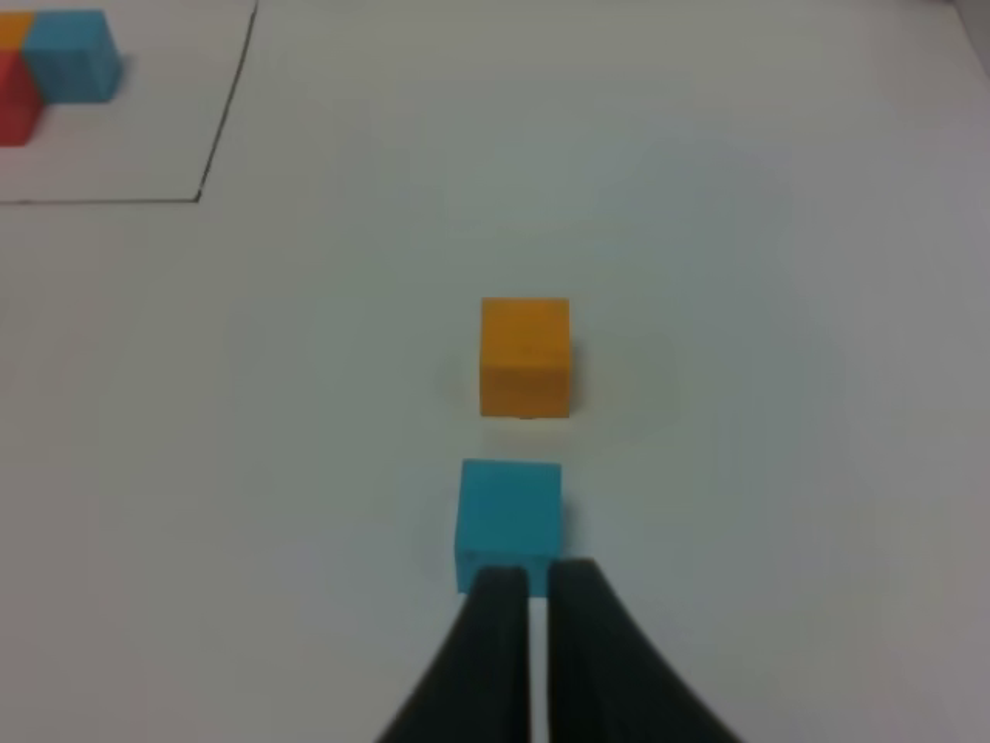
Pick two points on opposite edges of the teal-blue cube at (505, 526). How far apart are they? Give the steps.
Physical size ≈ 4.0 cm
Endpoints: (457, 525), (561, 529)
Size in the image = sqrt((561 - 457)^2 + (529 - 525)^2) = 104 px
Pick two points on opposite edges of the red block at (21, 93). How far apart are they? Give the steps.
Physical size ≈ 5.0 cm
Endpoints: (21, 58), (21, 144)
Size in the image = 144 - 58 = 86 px
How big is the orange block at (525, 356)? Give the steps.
Physical size ≈ 5.5 cm
Endpoints: (525, 299), (525, 417)
Size in the image = 417 - 299 = 118 px
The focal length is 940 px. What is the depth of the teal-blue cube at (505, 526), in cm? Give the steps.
Depth = focal length * physical size / size in the image = 940 * 4.0 / 104 = 36.2 cm
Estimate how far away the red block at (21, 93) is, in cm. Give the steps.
Depth = focal length * physical size / size in the image = 940 * 5.0 / 86 = 54.7 cm
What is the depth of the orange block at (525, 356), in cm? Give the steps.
Depth = focal length * physical size / size in the image = 940 * 5.5 / 118 = 43.8 cm
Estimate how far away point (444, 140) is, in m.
0.567
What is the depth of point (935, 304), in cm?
48.5
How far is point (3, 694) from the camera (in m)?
0.361
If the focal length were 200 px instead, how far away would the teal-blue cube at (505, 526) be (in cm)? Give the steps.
Depth = focal length * physical size / size in the image = 200 * 4.0 / 104 = 7.7 cm
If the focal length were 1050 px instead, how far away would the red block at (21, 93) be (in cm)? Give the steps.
Depth = focal length * physical size / size in the image = 1050 * 5.0 / 86 = 61.0 cm
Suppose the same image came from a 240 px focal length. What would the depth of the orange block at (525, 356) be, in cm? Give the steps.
Depth = focal length * physical size / size in the image = 240 * 5.5 / 118 = 11.2 cm
